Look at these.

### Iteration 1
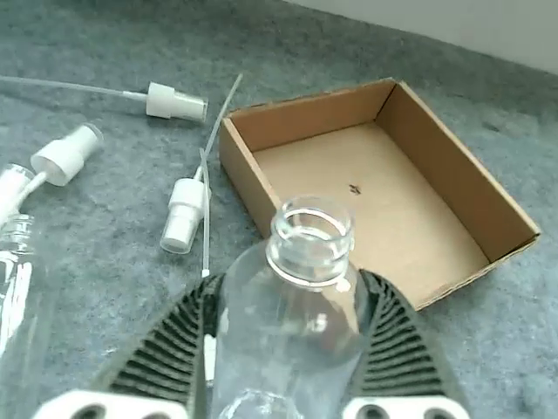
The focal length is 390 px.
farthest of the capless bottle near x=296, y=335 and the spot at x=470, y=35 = spot at x=470, y=35

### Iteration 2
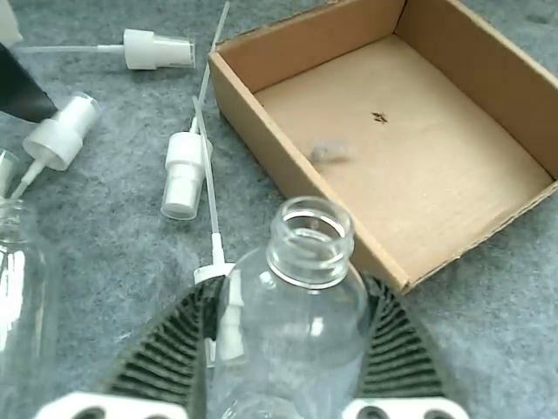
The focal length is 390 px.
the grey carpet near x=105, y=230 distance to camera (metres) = 0.200
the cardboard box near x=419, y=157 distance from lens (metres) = 0.238
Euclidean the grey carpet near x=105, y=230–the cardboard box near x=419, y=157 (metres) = 0.180
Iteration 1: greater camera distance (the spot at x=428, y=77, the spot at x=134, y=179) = spot at x=428, y=77

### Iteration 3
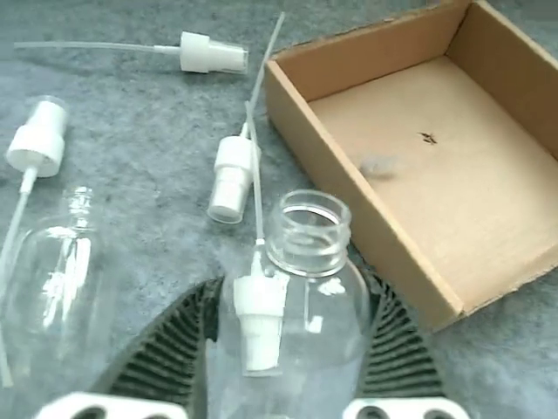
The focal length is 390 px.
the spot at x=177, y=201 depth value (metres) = 0.200
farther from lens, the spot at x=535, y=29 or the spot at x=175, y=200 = spot at x=535, y=29
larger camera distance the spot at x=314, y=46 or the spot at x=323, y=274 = spot at x=314, y=46
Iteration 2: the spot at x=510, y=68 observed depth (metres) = 0.234
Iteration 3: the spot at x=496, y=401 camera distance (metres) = 0.165
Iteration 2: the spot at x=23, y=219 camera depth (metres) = 0.200
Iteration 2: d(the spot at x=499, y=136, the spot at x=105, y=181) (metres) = 0.238
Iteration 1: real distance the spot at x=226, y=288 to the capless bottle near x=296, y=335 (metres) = 0.025
